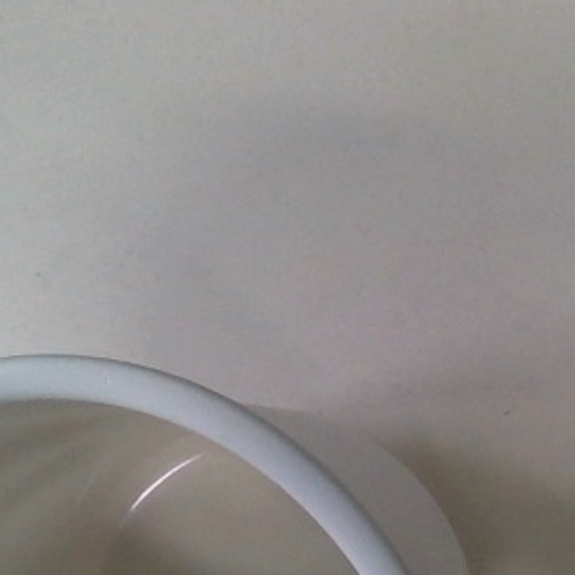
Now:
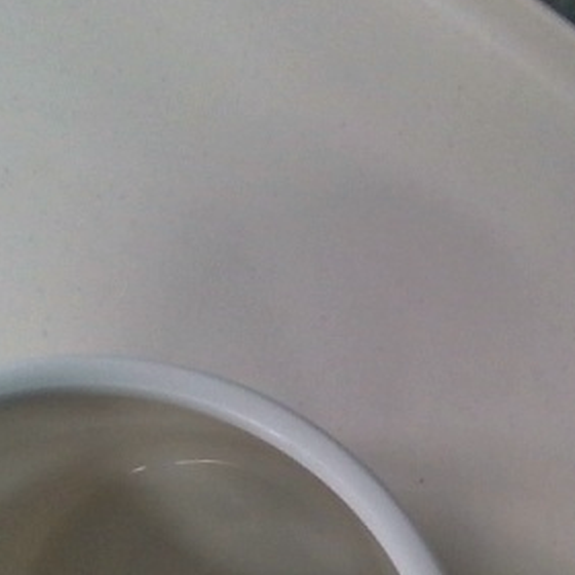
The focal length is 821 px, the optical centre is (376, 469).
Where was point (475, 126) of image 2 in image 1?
[434, 56]
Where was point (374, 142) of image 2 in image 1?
[345, 113]
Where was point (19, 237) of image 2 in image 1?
[65, 329]
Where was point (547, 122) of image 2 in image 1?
[503, 21]
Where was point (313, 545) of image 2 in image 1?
[419, 512]
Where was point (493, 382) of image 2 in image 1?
[541, 292]
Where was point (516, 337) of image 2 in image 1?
[548, 240]
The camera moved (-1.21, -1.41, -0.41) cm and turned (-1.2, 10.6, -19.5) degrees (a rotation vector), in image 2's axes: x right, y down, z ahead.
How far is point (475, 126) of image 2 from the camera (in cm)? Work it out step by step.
Match in image 1: (434, 56)
Lens distortion: small
Corrected for the turn = (434, 56) rotated by (1.2, -10.6, 19.5) degrees = (422, 57)
Parallax in y = 57 - 126 = -69 px
Pixels from centre = 57 - 469 = -412 px
Depth = (focal length · move down - pixels from centre · move ahead) / parallax = (821 · (-1.41) - (-412) · (-0.41)) / (-69) = (-1157.61 - 168.92) / (-69) = -1326.53 / (-69) = 19.2 cm
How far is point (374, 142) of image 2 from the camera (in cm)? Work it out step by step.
Match in image 1: (345, 113)
Lens distortion: small
Corrected for the turn = (345, 113) rotated by (1.2, -10.6, 19.5) degrees = (320, 73)
Parallax in y = 73 - 142 = -69 px
Pixels from centre = 73 - 469 = -396 px
Depth = (focal length · move down - pixels from centre · move ahead) / parallax = (821 · (-1.41) - (-396) · (-0.41)) / (-69) = (-1157.61 - 162.36) / (-69) = -1319.97 / (-69) = 19.1 cm
